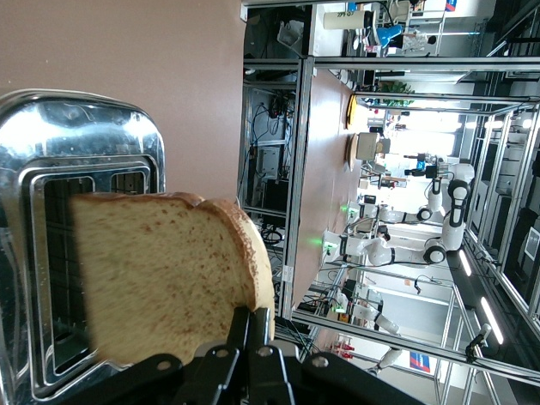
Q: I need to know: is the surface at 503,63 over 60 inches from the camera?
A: no
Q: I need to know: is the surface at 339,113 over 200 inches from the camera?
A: no
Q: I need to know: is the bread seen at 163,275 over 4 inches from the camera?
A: yes
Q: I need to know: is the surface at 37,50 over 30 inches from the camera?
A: no
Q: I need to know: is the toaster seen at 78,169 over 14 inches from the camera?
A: no
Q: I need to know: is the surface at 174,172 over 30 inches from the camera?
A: no
